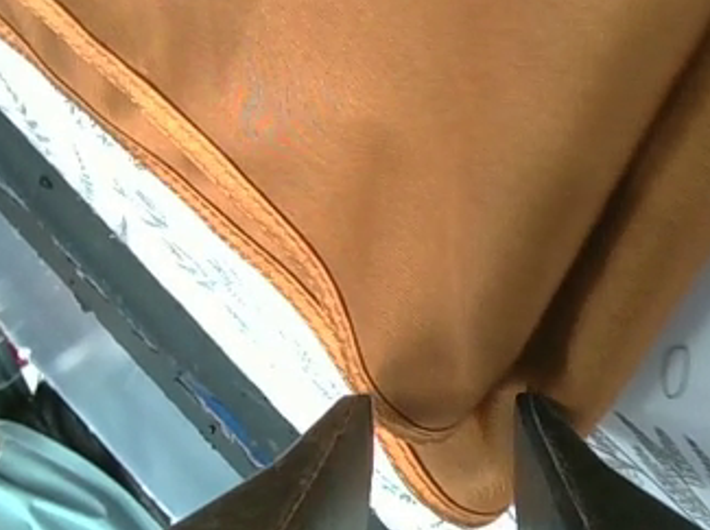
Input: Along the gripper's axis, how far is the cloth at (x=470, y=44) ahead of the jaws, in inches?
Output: Around 0.4 inches to go.
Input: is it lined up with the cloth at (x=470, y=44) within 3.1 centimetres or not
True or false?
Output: false
